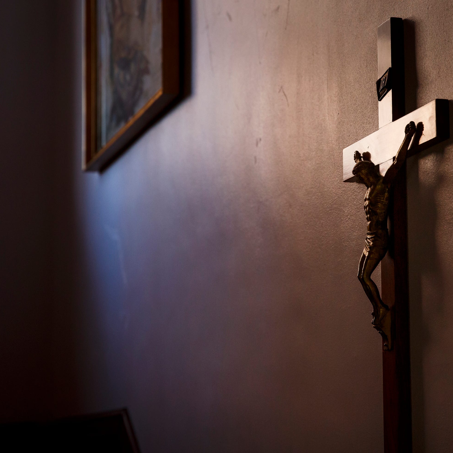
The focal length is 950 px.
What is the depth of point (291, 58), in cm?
206.6
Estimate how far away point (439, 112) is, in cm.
150.7
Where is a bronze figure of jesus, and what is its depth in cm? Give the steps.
Position in the image: (380, 223)
Endpoints: (383, 347), (406, 125)
Size in pixels = √((406 - 383)² + (347 - 125)²) = 223 px
Real size ≈ 37.0 cm
Distance from the camera = focal length · real size / size in pixels = 950 · 37.0 / 223 = 157.6 cm
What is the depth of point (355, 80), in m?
1.80
